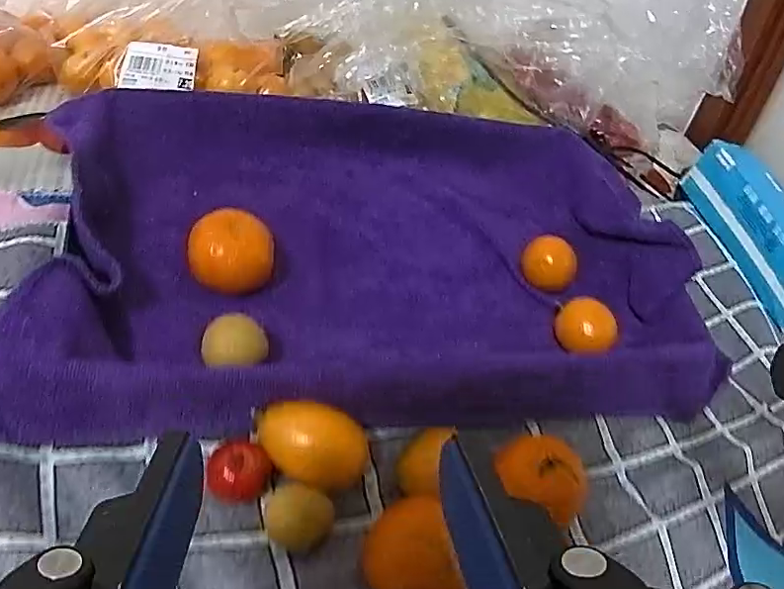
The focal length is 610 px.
- If the gripper fingers can only open to 2in, is the yellow fruit at pixel (317, 445) narrow enough to fit between them?
- Yes.
- Camera stays still; the small red fruit at pixel (240, 468) moves. Right or left to be horizontally centred?
- Right.
- If the small red fruit at pixel (240, 468) had to go to where the yellow fruit at pixel (317, 445) is, what would the move be in the camera's left/right, up/down and forward/back directions?
- Right: 1.1in, up: 0.3in, forward: 0.2in.
